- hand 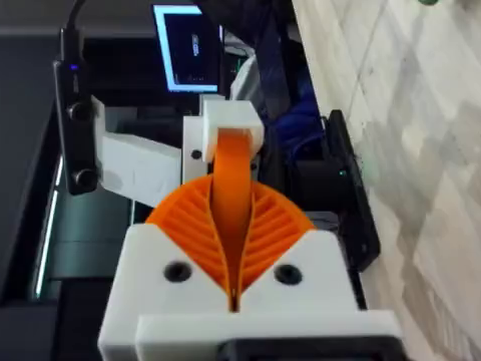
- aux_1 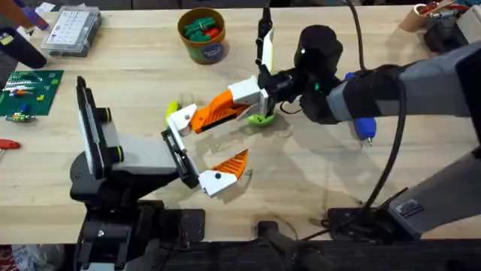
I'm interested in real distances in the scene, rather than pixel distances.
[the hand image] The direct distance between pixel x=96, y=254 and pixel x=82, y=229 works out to 10.4 inches.
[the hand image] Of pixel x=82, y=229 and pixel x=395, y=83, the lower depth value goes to pixel x=395, y=83.
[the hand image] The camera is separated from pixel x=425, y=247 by 11.8 inches.
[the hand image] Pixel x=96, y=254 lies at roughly 128.4 inches from the camera.
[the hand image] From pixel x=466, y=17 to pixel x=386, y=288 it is 9.6 inches.
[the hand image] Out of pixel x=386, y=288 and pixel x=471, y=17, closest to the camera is pixel x=471, y=17.
